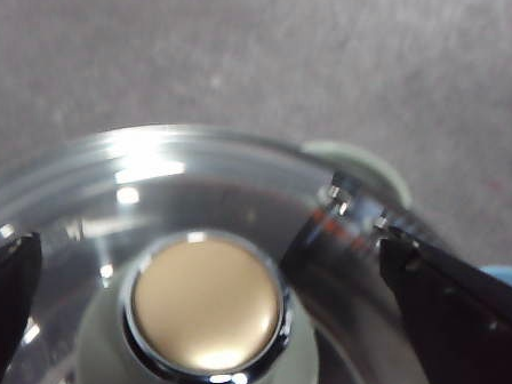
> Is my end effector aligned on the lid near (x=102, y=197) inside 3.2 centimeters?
No
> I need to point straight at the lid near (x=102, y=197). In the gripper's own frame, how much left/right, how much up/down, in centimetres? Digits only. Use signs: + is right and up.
-5.3, -4.1
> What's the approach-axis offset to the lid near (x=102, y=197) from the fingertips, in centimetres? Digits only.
10.9
